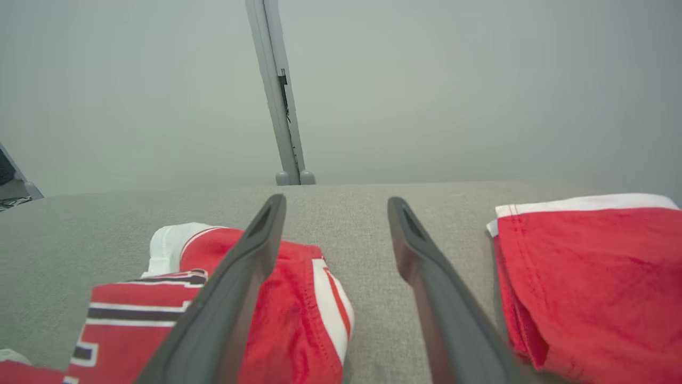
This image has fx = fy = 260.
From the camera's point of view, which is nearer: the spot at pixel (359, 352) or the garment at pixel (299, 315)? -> The garment at pixel (299, 315)
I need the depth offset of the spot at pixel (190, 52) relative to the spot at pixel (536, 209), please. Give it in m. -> Around 0.360 metres
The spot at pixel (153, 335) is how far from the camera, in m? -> Around 0.104 metres
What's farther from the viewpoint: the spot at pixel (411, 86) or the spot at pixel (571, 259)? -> The spot at pixel (411, 86)
